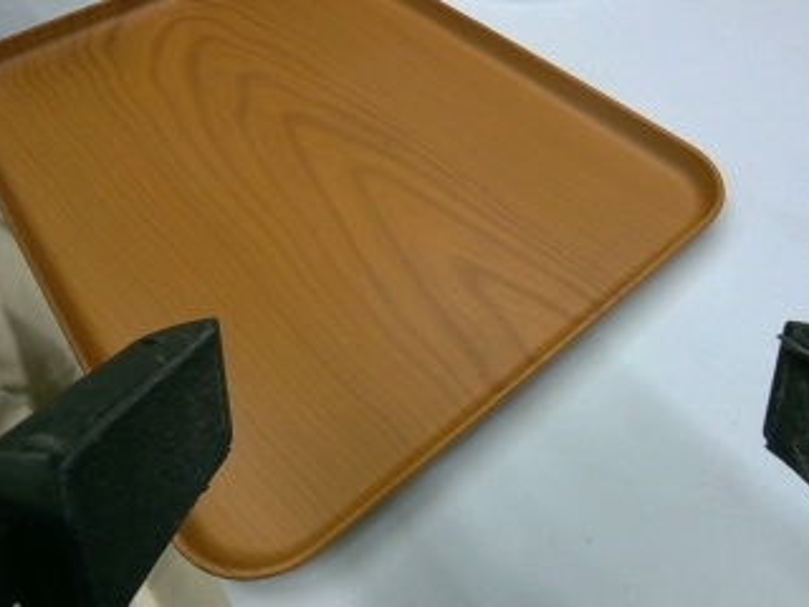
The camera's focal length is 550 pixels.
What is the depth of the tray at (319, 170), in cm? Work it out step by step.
Real size ≈ 27.0 cm
Edges: (71, 343), (571, 77)
Size in pixels = √((571 − 71)² + (343 − 77)²) = 566 px
Depth = focal length × real size / size in pixels = 550 × 27.0 / 566 = 26.2 cm
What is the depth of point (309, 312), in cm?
22.8
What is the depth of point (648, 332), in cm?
21.8
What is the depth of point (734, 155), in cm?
27.1
